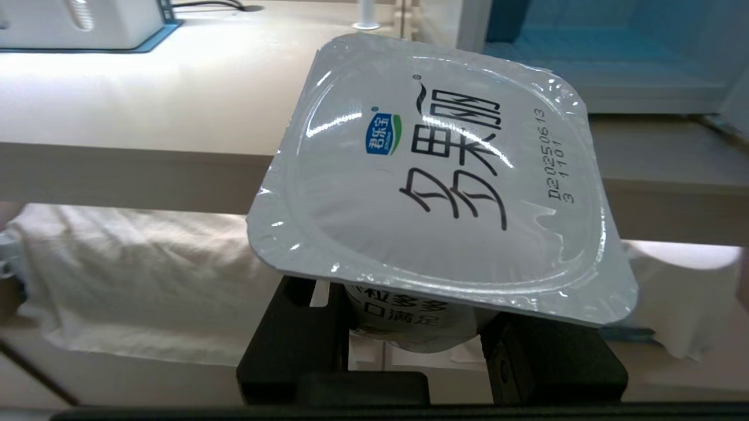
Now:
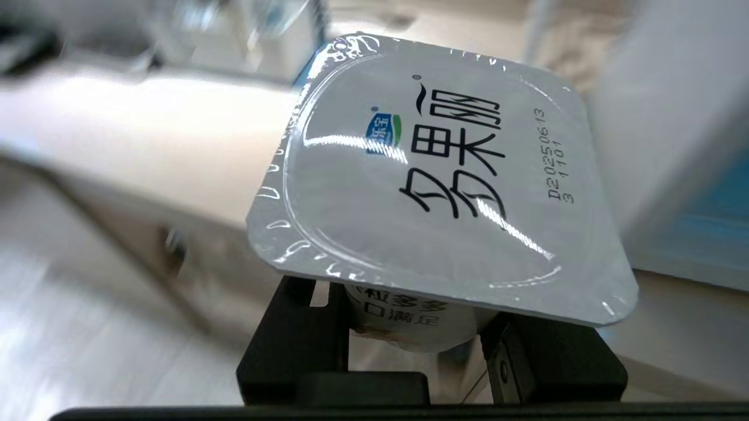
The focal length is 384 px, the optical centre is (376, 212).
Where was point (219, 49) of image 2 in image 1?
[38, 20]
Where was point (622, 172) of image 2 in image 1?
[441, 38]
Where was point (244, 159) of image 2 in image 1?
[72, 102]
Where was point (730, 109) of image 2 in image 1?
out of view
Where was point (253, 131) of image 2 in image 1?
[84, 84]
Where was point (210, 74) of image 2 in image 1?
[30, 52]
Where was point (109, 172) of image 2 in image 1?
out of view
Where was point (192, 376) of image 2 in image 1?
out of view
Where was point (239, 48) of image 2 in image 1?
[63, 16]
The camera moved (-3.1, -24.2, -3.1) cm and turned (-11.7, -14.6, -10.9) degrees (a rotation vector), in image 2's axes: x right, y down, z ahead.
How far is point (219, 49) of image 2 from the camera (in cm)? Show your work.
Same point in image 1: (38, 20)
Lens distortion: small
With the camera's turn undone = (38, 20) rotated by (11.7, 14.6, 10.9) degrees = (195, -100)
Parallax in y = -100 - 49 = -149 px
Pixels from centre = -100 - 212 = -312 px
Depth = (focal length · move down - pixels from centre · move ahead) / parallax = (384 · (-24.2) - (-312) · (-3.1)) / (-149) = (-9292.8 - 967.2) / (-149) = -10260 / (-149) = 68.9 cm
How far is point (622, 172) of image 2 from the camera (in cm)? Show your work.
Same point in image 1: (441, 38)
Lens distortion: small
With the camera's turn undone = (441, 38) rotated by (11.7, 14.6, 10.9) degrees = (614, -62)
Parallax in y = -62 - 172 = -234 px
Pixels from centre = -62 - 212 = -274 px
Depth = (focal length · move down - pixels from centre · move ahead) / parallax = (384 · (-24.2) - (-274) · (-3.1)) / (-234) = (-9292.8 - 849.4) / (-234) = -10142.2 / (-234) = 43.3 cm
